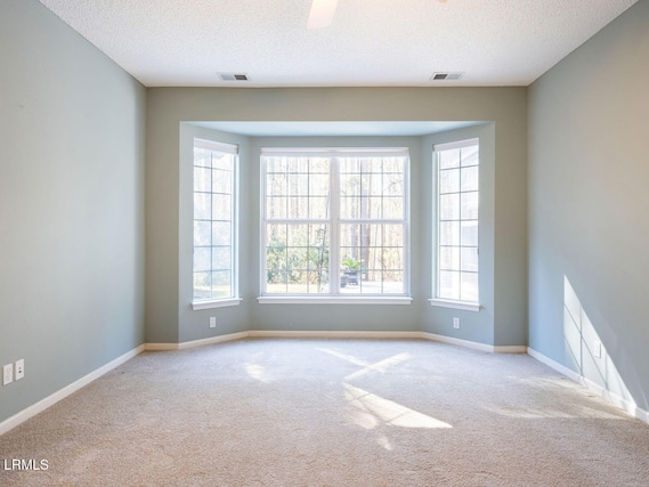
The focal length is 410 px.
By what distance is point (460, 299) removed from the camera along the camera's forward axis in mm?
4612

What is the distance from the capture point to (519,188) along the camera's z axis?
4235 millimetres

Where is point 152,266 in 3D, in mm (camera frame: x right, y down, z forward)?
(-1820, 241, 4297)

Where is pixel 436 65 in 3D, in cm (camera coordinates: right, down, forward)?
(103, -164, 376)

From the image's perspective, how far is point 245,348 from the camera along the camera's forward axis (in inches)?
171

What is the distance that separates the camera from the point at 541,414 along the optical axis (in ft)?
8.94

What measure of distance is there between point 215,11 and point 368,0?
1081mm

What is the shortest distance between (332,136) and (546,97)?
7.41 ft

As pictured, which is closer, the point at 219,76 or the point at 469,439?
the point at 469,439

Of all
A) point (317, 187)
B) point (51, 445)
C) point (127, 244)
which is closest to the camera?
point (51, 445)

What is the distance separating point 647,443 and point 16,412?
380 centimetres

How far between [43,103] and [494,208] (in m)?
4.03

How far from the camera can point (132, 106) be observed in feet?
13.2

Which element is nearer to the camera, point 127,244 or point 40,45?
point 40,45

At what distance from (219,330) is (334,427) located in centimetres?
248

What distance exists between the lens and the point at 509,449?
2.25 m

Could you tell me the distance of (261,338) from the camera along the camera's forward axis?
479 centimetres

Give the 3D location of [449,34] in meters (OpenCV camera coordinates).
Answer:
(0.98, -1.63, 3.19)

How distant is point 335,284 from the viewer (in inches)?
197

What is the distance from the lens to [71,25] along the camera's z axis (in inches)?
121

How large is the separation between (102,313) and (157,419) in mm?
1331

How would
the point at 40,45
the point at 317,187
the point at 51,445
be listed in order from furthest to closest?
the point at 317,187, the point at 40,45, the point at 51,445

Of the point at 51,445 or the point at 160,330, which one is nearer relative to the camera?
the point at 51,445
